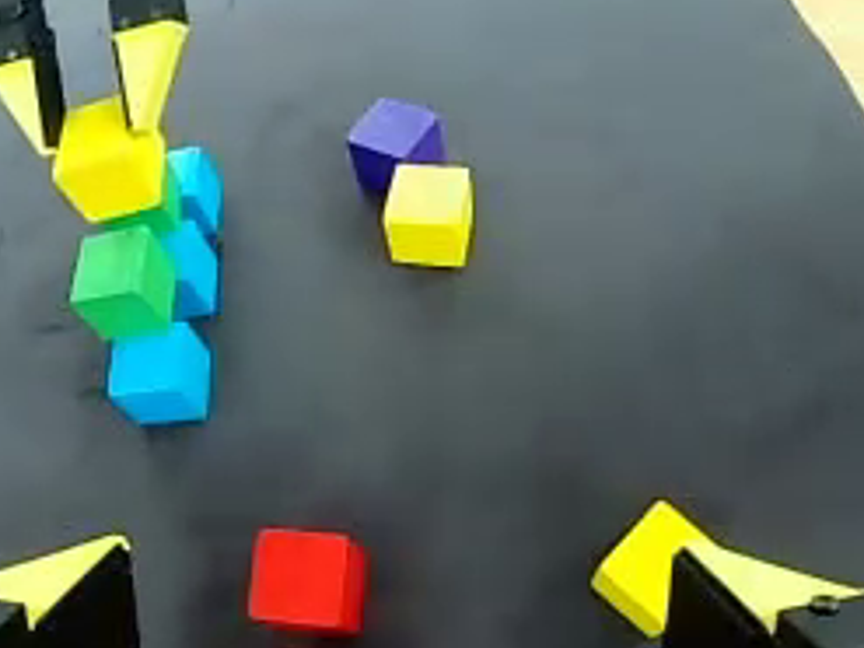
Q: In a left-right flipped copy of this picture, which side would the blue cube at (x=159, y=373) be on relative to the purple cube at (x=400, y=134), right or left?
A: Right
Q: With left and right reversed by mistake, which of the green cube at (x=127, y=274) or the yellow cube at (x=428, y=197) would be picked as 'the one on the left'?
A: The yellow cube
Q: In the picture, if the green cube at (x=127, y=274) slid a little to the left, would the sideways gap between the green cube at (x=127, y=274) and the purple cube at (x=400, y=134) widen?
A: Yes
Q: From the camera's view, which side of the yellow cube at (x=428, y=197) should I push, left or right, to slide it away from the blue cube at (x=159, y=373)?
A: Left
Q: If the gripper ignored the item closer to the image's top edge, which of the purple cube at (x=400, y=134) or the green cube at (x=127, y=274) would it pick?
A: The green cube
